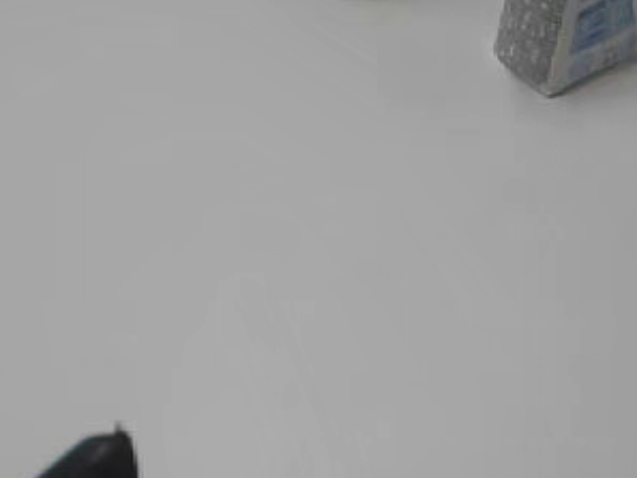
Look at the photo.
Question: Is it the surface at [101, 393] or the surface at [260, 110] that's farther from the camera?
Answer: the surface at [260, 110]

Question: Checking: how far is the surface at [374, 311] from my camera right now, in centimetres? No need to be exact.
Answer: 41 cm

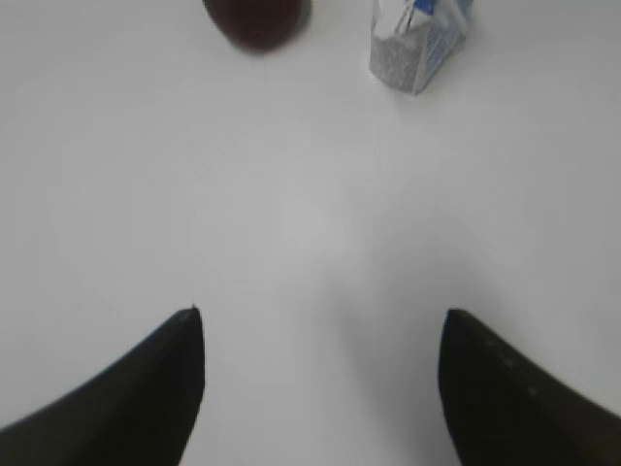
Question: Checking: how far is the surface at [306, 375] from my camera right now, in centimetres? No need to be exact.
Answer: 33 cm

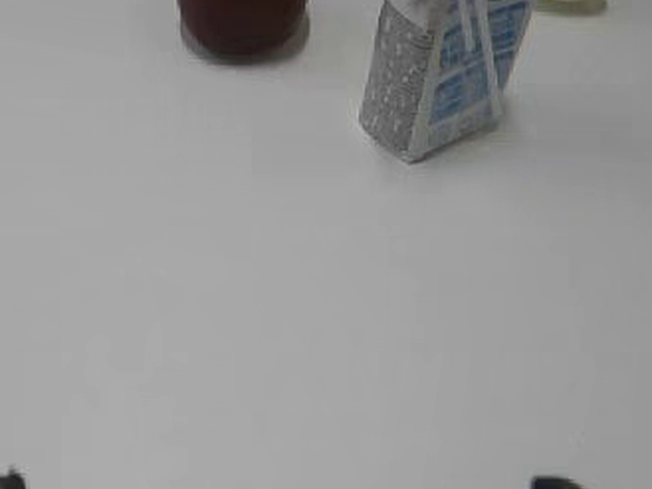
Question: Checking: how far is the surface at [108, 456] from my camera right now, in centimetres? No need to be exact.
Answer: 37 cm

